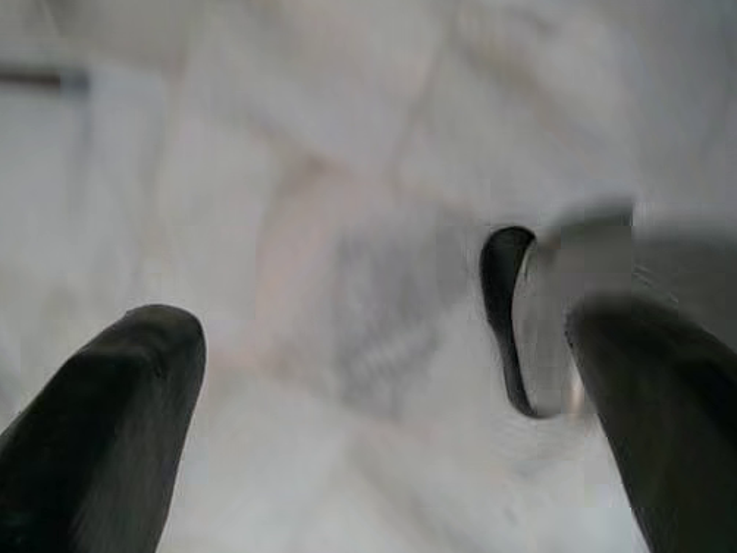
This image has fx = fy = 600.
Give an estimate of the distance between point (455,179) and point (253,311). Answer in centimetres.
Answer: I get 25.7 centimetres.
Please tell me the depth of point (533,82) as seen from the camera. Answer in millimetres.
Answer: Somewhere near 595 millimetres.
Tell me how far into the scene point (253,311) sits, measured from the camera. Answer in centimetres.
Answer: 64.8 centimetres.
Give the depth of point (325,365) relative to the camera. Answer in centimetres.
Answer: Around 64.1 centimetres.
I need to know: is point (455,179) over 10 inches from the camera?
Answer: Yes
